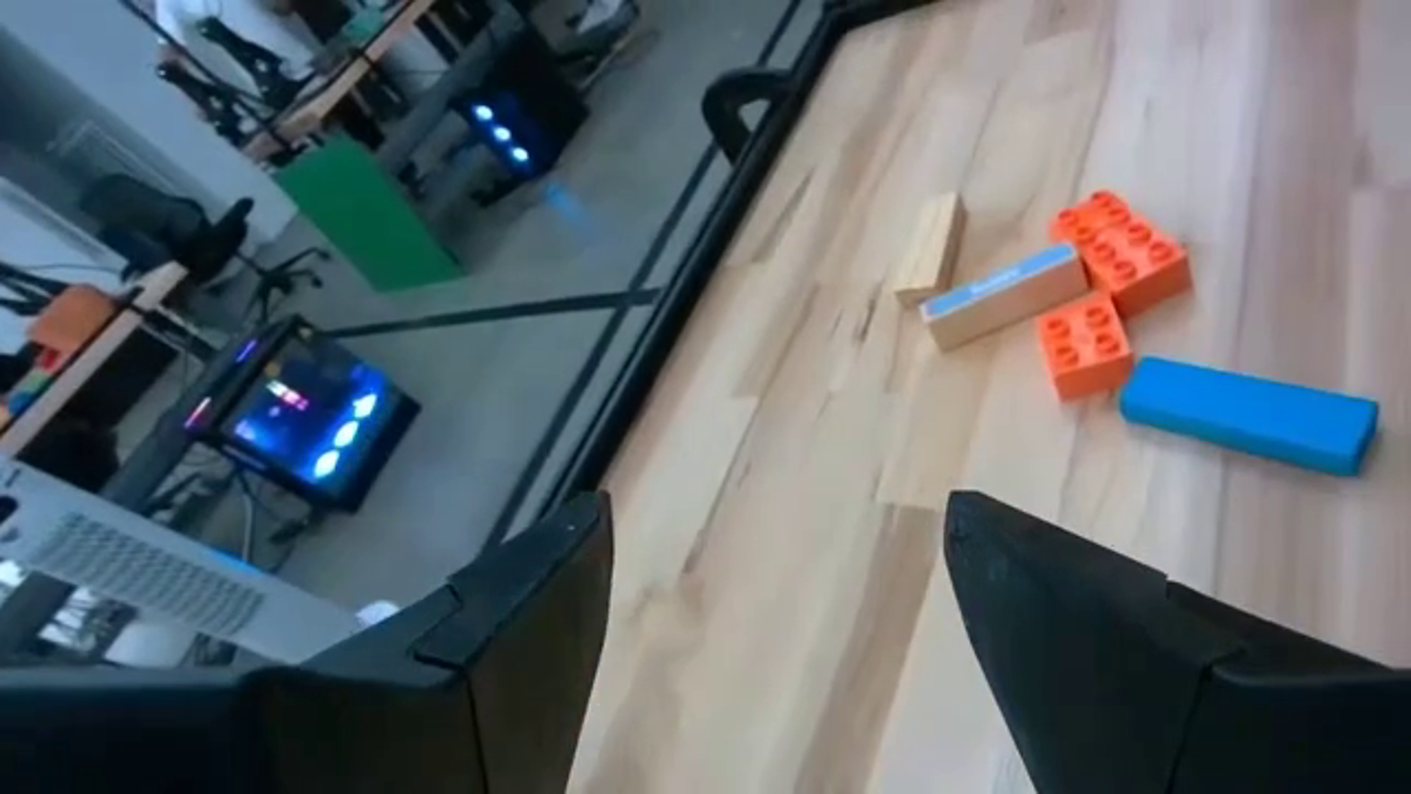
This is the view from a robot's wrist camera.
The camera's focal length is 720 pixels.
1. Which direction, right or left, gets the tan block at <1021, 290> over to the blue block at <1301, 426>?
right
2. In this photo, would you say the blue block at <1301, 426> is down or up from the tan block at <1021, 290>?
down
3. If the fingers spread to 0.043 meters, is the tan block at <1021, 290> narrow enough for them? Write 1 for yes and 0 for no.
1
